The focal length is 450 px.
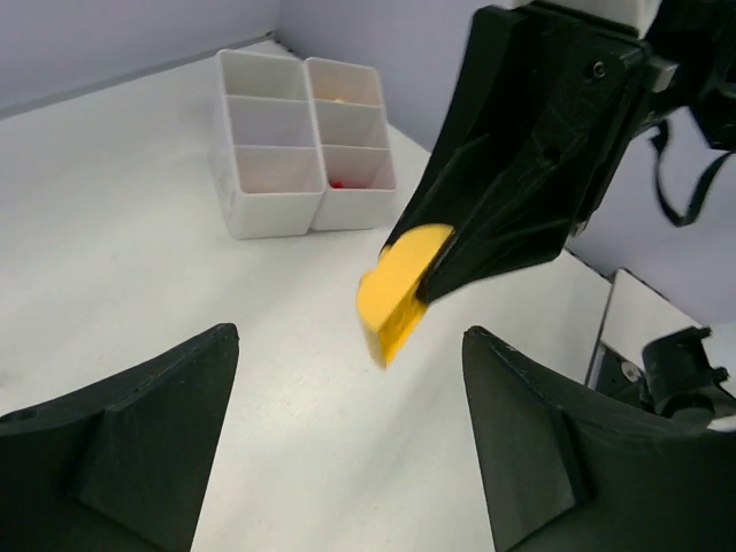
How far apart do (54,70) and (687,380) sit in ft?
2.473

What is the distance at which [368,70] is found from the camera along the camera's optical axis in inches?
21.32

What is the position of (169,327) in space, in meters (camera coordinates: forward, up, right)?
(0.409, -0.041, -0.177)

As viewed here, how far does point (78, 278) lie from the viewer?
15.93 inches

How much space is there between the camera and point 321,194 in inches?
18.93

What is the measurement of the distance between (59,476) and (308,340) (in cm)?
38.9

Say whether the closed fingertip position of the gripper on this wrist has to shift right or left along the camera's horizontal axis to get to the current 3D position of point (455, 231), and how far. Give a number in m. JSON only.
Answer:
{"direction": "right", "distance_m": 0.045}

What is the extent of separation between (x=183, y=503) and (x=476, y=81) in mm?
185

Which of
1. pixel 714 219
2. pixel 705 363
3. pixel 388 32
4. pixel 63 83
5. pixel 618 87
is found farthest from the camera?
pixel 388 32

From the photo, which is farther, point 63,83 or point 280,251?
point 63,83

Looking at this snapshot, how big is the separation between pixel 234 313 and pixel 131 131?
0.274 meters

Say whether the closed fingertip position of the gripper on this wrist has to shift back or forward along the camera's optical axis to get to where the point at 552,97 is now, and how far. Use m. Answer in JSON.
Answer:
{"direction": "forward", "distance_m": 0.021}

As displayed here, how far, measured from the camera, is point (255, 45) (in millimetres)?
744

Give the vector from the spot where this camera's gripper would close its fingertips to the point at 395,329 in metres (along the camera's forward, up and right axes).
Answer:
(0.033, -0.002, 0.018)

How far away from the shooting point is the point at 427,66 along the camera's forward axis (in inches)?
27.70

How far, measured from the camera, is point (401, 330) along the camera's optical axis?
18.7 cm

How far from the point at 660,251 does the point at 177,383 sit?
766mm

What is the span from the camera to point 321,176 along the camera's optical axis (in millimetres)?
485

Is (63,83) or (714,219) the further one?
(714,219)

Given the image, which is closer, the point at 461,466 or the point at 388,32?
the point at 461,466

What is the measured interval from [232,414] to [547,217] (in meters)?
0.303

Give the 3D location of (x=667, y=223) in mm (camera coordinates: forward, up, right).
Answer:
(653, 87, 447)

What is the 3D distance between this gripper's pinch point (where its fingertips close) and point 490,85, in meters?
0.120

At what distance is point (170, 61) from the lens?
647 mm

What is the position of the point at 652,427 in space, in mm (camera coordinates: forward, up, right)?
(67, -22, 44)

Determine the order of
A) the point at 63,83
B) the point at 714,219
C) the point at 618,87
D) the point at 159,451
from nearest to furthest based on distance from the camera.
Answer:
the point at 159,451 < the point at 618,87 < the point at 63,83 < the point at 714,219

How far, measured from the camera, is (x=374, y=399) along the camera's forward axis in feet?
1.441
